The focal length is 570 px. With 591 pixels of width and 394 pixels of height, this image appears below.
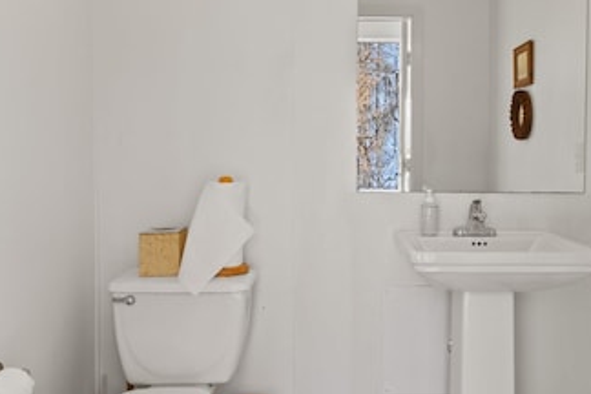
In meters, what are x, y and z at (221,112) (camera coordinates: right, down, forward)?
(-0.26, -0.32, 2.15)

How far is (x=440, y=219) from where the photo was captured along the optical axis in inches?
82.5

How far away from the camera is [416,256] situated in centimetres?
164

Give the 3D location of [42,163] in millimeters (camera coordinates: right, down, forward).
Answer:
(-764, -110, 1881)

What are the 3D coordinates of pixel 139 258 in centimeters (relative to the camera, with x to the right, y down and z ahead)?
(-54, 21, 214)

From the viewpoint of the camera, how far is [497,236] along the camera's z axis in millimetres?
1989

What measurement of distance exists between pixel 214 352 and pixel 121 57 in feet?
3.62

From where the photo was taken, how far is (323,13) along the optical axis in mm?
2070

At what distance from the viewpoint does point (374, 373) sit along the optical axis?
2.17 metres

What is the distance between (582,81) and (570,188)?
0.40 meters

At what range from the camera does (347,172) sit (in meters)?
2.12

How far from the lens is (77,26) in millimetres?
2068

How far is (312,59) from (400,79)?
0.33m

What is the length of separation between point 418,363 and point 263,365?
1.89 feet

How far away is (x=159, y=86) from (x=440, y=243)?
1.16m

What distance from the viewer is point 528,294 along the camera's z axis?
82.8 inches

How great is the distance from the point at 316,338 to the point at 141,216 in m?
0.79

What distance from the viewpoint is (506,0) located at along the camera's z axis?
6.53 feet
